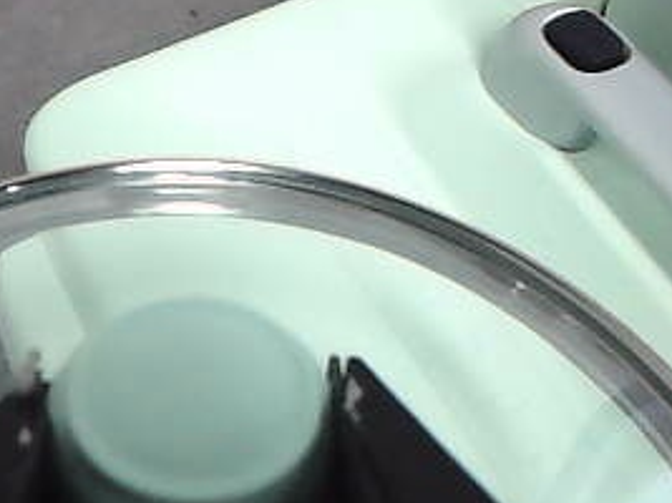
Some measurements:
Range to the spot at column 11, row 86?
=> ~45.5 centimeters
Measure how far the spot at column 215, row 260 and the spot at column 11, row 86 are from each other.
=> ~29.8 centimeters
Based on this photo, what's the distance between the spot at column 129, row 408 and the spot at column 283, row 270?
=> ~7.9 centimeters
